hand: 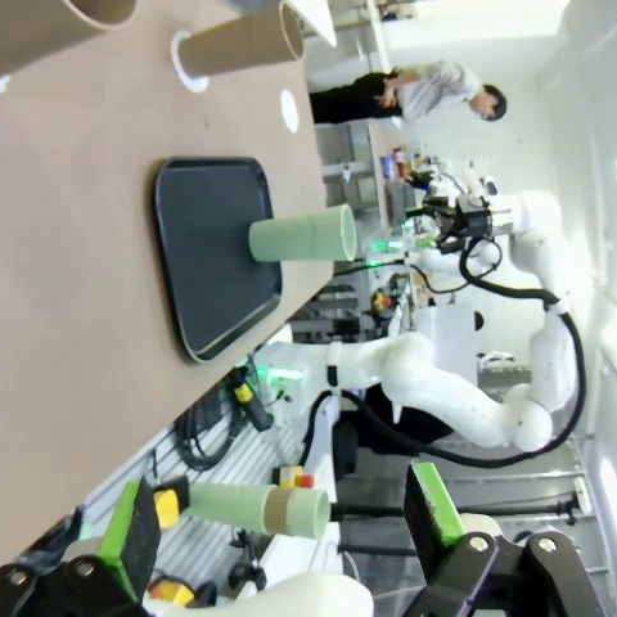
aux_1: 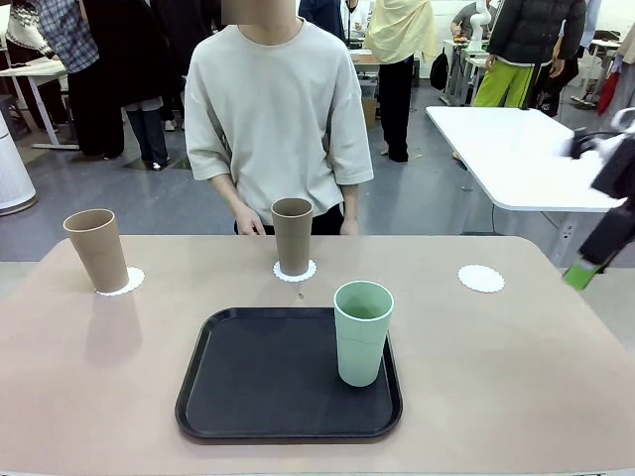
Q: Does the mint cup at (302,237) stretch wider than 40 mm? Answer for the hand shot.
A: Yes.
